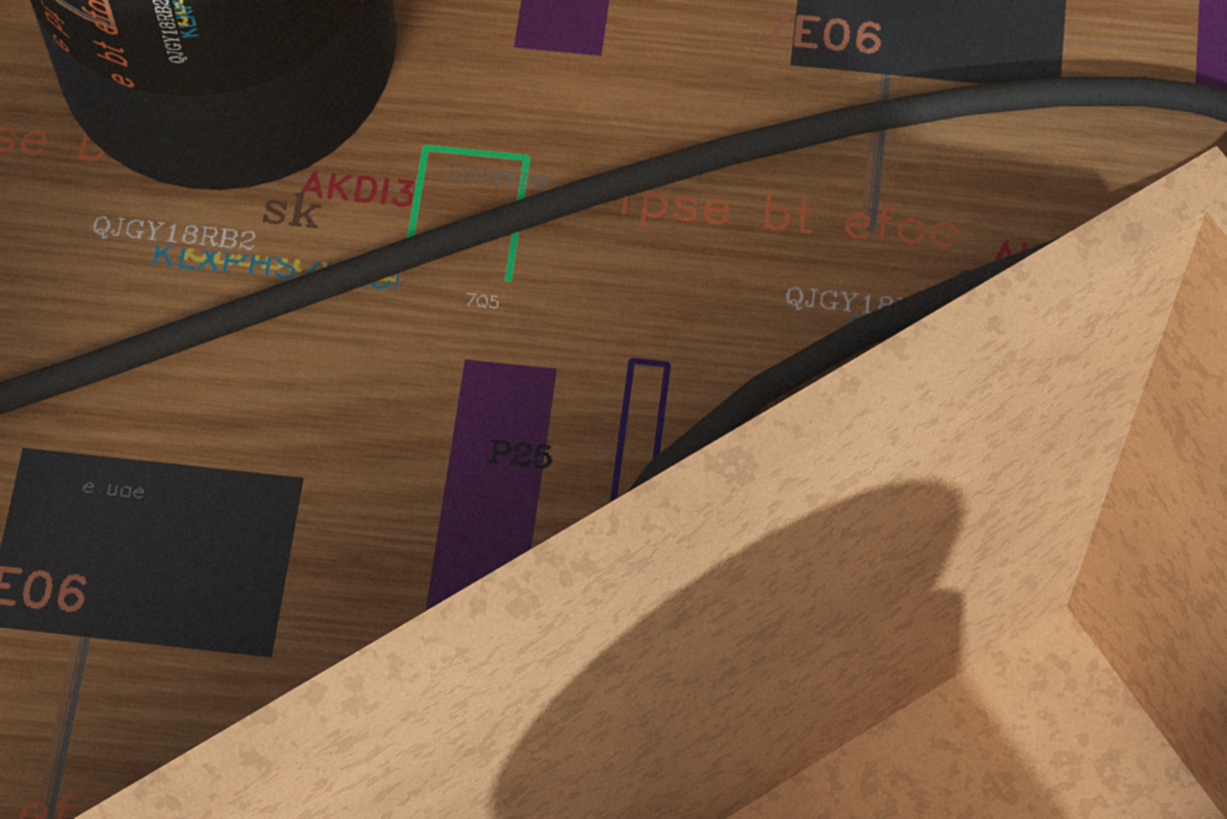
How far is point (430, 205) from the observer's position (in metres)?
0.647

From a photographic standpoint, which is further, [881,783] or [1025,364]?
[881,783]

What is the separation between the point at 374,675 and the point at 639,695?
0.251ft

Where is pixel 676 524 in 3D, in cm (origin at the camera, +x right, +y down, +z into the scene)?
(0.9, 1.7, 43.1)

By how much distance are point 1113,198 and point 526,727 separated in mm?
236

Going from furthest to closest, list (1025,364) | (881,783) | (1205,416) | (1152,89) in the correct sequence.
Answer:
(1152,89) > (881,783) > (1205,416) > (1025,364)

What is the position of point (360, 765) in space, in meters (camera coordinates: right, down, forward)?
(-0.037, 0.052, 0.438)

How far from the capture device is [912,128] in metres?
0.653

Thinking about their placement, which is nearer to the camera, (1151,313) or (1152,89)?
(1151,313)

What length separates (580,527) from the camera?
0.431 meters

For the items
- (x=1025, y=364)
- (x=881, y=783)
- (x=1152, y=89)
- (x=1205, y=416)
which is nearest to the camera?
(x=1025, y=364)

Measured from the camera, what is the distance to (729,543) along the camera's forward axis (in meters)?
0.451

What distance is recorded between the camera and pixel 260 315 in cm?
63.1

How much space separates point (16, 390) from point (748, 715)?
18.2 centimetres

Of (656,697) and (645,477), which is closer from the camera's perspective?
(656,697)

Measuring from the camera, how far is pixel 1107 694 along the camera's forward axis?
0.595 metres

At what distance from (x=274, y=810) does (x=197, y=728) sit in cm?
16.9

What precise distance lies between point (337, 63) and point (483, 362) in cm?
7.0

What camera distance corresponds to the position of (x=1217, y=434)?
0.491 meters

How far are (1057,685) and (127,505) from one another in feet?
0.636

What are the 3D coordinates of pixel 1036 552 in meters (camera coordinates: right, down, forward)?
(0.079, 0.027, 0.556)

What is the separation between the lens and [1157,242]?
17.74 inches

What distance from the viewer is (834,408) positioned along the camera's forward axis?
0.439m
